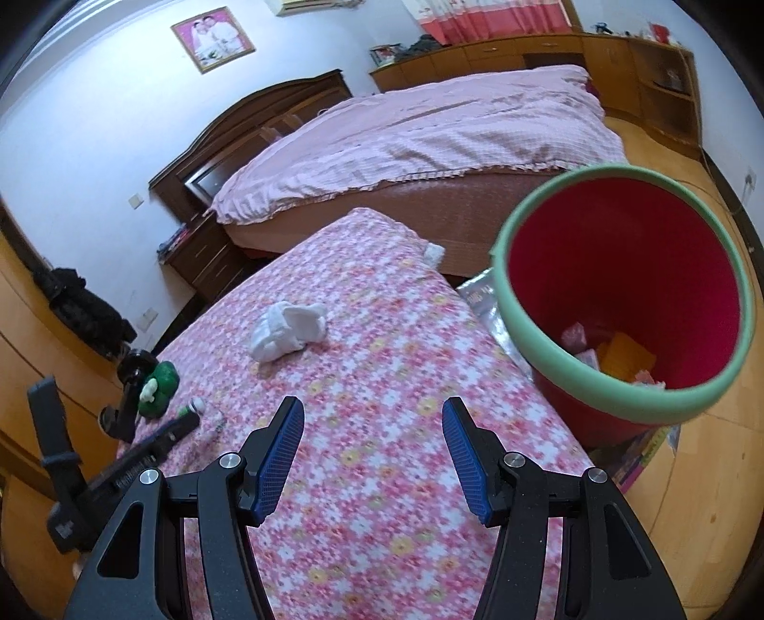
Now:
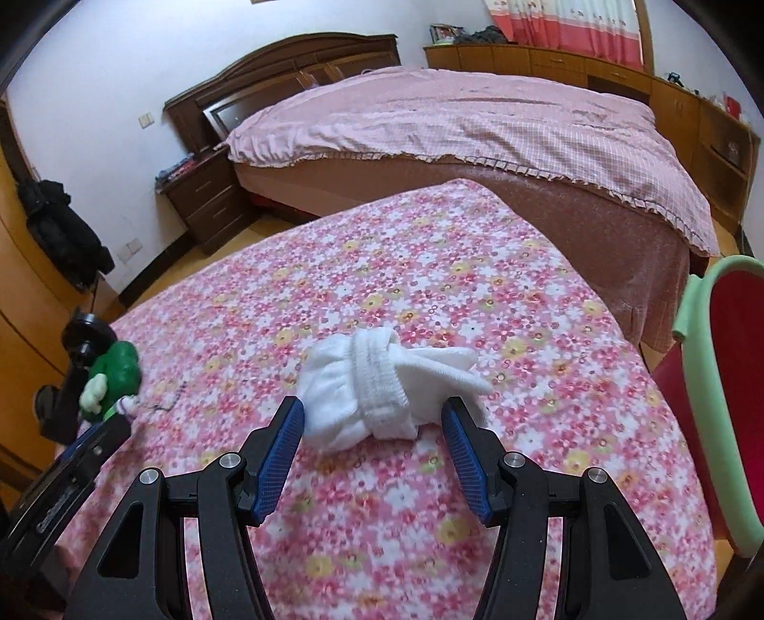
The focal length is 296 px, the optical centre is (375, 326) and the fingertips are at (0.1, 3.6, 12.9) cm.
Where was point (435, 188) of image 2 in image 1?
[339, 220]
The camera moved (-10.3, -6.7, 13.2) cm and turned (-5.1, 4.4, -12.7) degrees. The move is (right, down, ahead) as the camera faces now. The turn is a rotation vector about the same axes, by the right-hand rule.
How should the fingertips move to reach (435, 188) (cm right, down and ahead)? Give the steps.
Match in image 1: (339, 220)
Lens distortion: too large to triangulate
Depth: about 26.5 cm
Right of the camera: about 5.9 cm
Down from the camera: about -13.7 cm
Offset = (right, down, depth) - fingertips = (5.9, -13.7, 26.5) - (0.1, 3.6, 12.9) = (5.8, -17.3, 13.6) cm
Between the fingers? no
